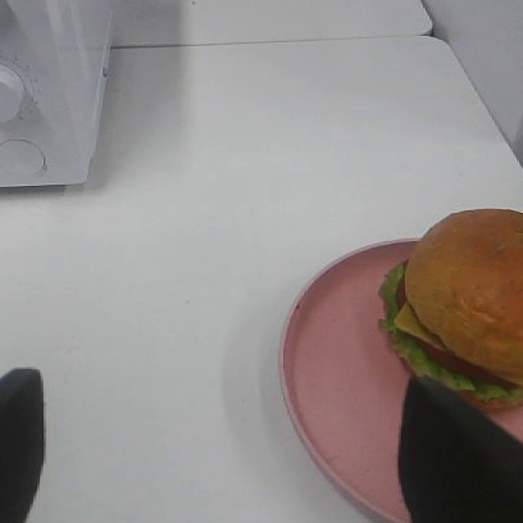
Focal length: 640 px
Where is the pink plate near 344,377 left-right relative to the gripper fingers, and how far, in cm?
7.8 centimeters right, more or less.

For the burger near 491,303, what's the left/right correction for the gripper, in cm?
Best guess: 14.2 centimeters right.

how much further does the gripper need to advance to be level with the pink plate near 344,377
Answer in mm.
246 millimeters.

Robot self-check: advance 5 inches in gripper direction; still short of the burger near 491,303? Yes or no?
Yes.

